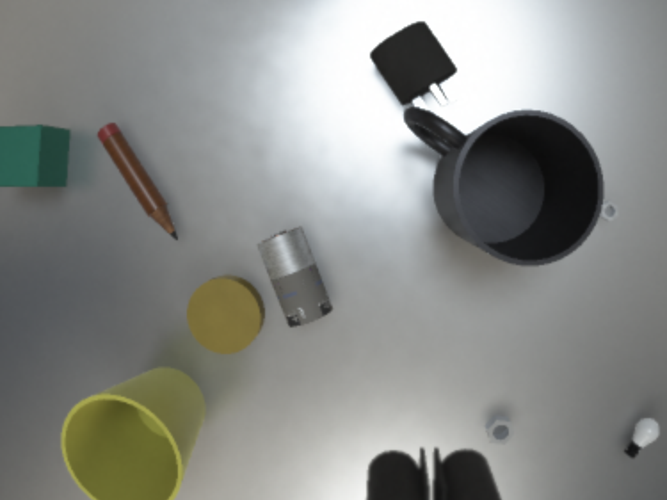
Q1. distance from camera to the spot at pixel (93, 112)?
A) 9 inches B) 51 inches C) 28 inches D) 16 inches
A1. D) 16 inches

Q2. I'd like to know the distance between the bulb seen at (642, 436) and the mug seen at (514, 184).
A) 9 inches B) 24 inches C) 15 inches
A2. A) 9 inches

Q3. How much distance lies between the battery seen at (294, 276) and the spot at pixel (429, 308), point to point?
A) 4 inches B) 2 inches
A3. A) 4 inches

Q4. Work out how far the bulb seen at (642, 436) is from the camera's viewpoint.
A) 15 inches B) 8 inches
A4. A) 15 inches

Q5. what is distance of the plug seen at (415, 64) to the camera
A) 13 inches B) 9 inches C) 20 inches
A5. A) 13 inches

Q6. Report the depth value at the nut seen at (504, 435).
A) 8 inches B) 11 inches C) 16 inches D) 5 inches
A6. C) 16 inches

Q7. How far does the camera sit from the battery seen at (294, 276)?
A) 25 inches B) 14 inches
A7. B) 14 inches

